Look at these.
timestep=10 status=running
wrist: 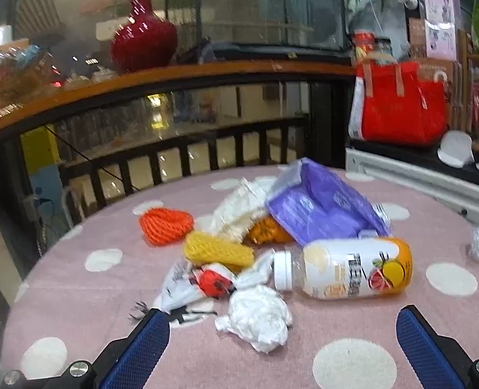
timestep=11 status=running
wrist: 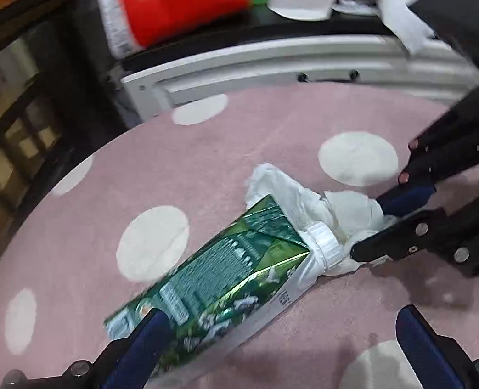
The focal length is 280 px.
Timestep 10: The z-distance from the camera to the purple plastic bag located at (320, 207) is 36.0 centimetres.
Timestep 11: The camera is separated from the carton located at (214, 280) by 12.6 centimetres.
